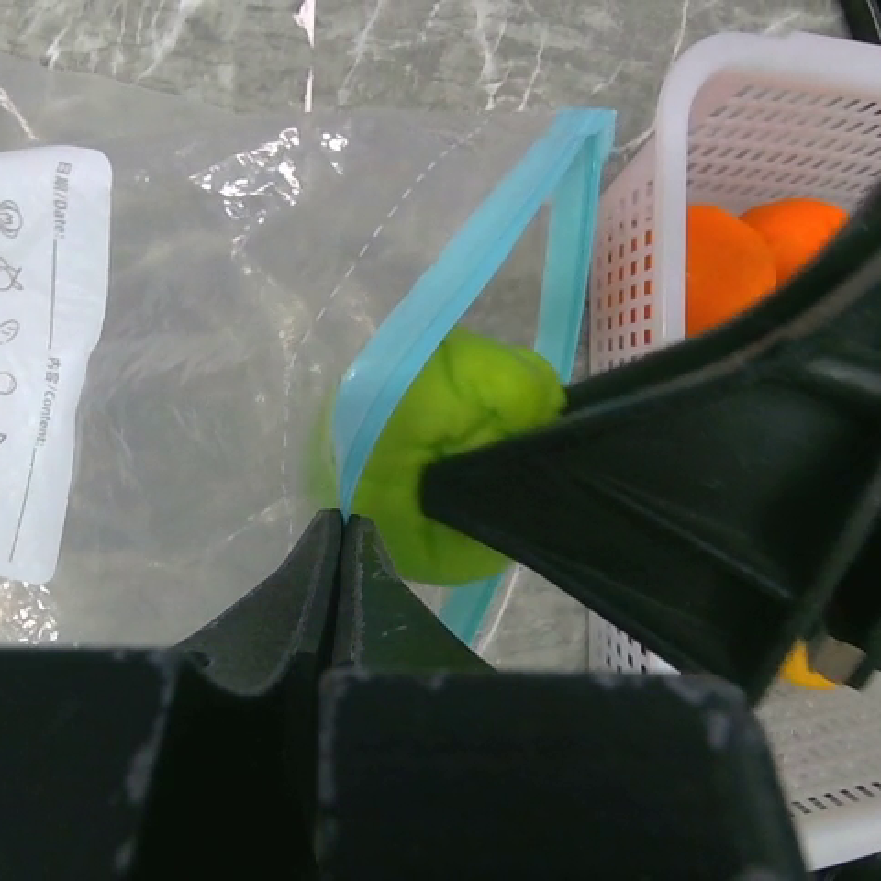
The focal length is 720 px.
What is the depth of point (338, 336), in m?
0.34
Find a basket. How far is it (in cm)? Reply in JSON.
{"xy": [802, 114], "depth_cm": 32.0}
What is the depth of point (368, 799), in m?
0.03
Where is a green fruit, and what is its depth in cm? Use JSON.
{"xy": [483, 390], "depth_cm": 17.0}
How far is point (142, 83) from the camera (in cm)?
30.6
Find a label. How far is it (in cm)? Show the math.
Position in the image: (35, 206)
Opposite edges: (3, 576), (41, 148)
Span in the image = √((41 − 3)² + (576 − 148)²) = 430 px
Actual span ≈ 17.8 cm
Depth = focal length × actual span ÷ span in the image = 720 × 17.8 ÷ 430 = 29.8 cm
